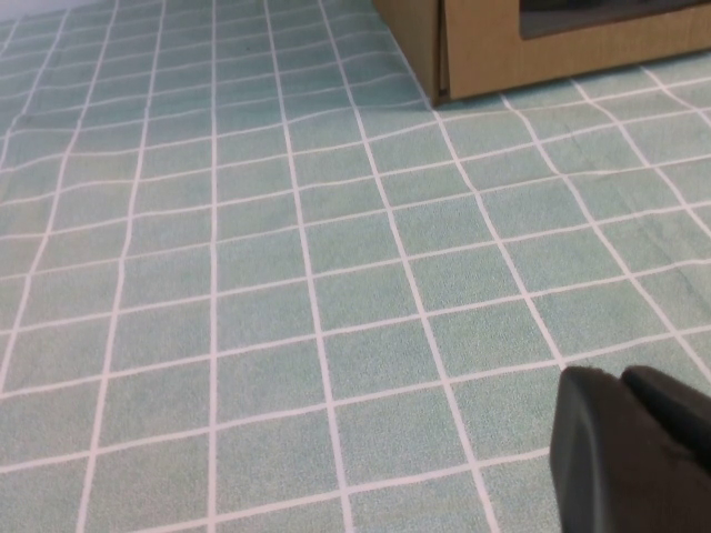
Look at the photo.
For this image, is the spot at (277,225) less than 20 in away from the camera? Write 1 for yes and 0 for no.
1
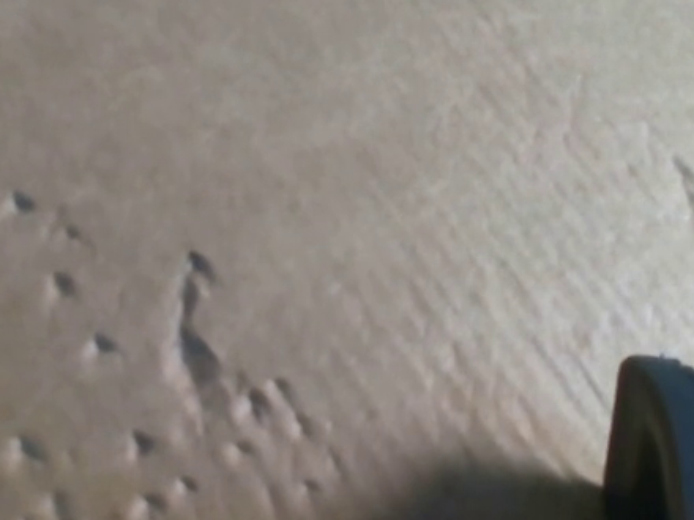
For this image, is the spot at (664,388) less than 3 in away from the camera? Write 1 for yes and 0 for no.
0
